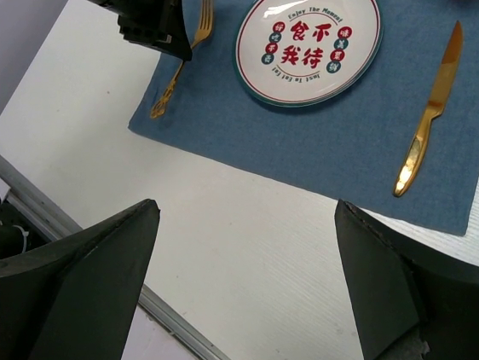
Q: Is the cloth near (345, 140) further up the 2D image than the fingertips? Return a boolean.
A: True
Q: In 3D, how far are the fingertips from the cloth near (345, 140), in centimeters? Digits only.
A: 27.6
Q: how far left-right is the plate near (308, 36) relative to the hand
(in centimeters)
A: 7.0 right
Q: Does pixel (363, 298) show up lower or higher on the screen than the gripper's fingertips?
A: Lower
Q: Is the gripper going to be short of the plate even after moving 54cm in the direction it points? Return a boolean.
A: False
